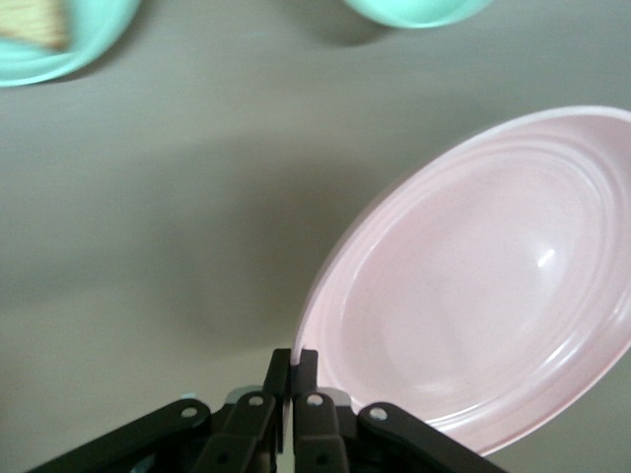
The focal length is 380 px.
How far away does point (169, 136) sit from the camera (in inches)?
11.37

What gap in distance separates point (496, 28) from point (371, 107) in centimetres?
12.0

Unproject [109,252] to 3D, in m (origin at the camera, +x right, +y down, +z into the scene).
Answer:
(-0.173, 0.010, 0.314)

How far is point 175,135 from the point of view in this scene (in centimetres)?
28.9

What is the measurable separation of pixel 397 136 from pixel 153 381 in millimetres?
328

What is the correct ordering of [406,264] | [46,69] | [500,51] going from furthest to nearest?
[500,51]
[46,69]
[406,264]

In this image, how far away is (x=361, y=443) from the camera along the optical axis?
108mm

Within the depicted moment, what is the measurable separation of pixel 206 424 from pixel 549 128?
6.22 inches

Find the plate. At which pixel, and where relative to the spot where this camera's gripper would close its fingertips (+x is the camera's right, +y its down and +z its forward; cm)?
(483,285), offset (9.2, -4.0, 2.4)

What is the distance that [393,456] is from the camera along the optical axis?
0.332ft

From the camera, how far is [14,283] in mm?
308

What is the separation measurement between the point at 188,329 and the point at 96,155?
17.1 cm

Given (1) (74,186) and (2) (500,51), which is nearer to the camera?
(1) (74,186)

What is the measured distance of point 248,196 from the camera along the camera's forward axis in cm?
32.0

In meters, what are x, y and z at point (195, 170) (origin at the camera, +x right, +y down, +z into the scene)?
(-0.098, -0.055, 0.303)

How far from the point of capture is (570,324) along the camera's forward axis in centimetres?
21.1

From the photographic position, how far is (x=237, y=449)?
0.290ft
